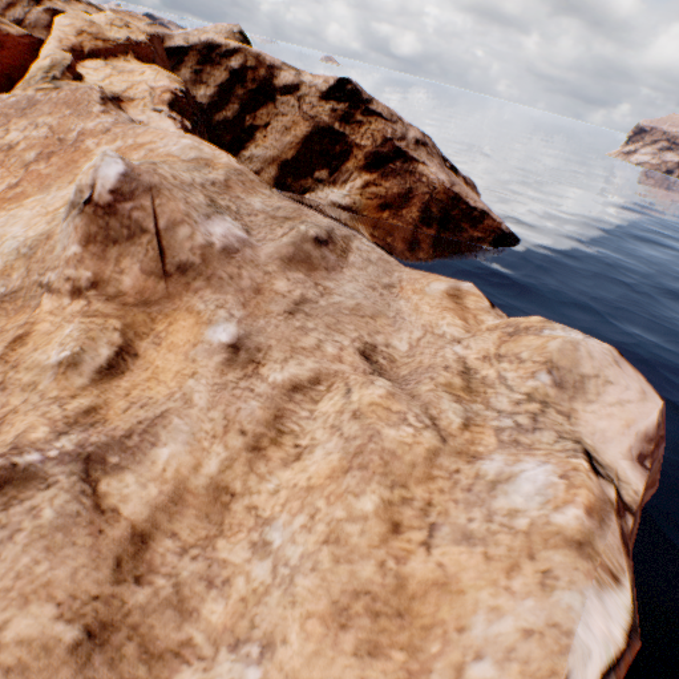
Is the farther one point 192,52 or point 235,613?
point 192,52

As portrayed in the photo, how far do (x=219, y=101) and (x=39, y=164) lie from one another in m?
29.0

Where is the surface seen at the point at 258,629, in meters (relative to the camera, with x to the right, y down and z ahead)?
(-1.11, 3.95, 5.56)

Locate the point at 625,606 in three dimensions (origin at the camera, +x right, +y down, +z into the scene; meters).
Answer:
(3.62, 3.40, 5.42)

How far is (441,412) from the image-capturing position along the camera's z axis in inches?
328

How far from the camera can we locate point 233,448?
25.5ft

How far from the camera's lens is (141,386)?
864 cm

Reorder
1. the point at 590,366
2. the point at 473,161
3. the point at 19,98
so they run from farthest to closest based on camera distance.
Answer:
the point at 473,161, the point at 19,98, the point at 590,366

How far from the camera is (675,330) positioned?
112ft

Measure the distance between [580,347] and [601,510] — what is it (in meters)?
4.27

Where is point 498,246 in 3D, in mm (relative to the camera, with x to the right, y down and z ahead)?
(14762, -8586, 40917)

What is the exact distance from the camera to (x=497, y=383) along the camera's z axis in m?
9.28

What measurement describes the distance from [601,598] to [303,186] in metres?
39.4

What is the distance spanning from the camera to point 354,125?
39.1 metres

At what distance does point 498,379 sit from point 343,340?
11.7 ft

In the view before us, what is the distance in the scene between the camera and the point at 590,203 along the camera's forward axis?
231 ft

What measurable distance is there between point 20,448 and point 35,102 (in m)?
15.7

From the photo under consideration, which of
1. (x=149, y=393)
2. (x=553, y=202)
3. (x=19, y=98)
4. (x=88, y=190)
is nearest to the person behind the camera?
(x=149, y=393)

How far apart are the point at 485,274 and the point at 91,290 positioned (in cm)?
3041

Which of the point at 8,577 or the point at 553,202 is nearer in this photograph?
the point at 8,577

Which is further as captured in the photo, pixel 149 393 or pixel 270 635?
pixel 149 393

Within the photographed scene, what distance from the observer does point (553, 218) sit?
56.1 meters

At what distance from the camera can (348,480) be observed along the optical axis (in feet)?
23.1
